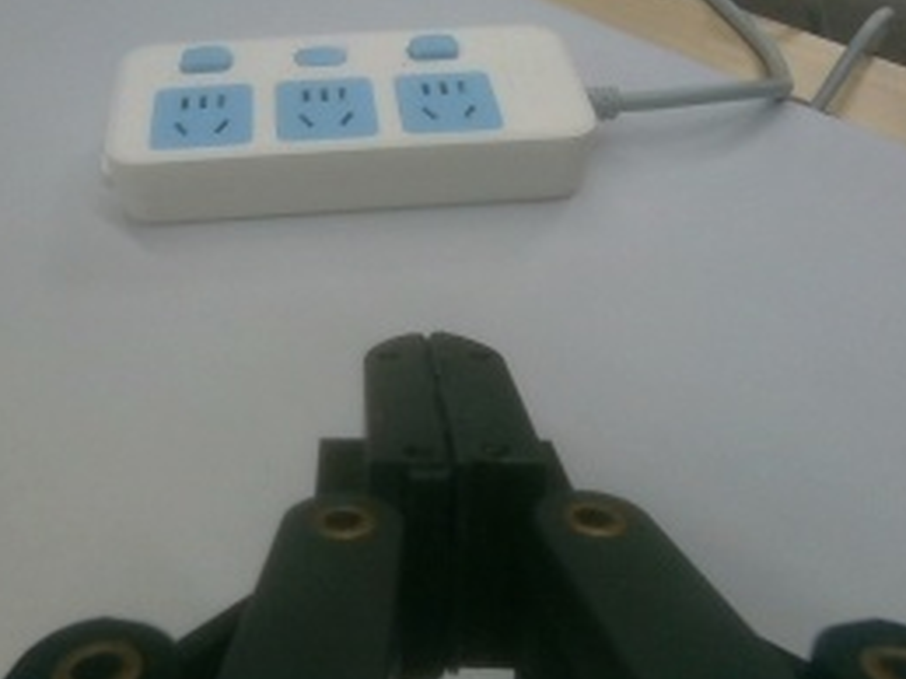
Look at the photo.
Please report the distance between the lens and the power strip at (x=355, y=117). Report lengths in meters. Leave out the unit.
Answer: 0.257
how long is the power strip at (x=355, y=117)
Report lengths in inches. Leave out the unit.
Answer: 6.4
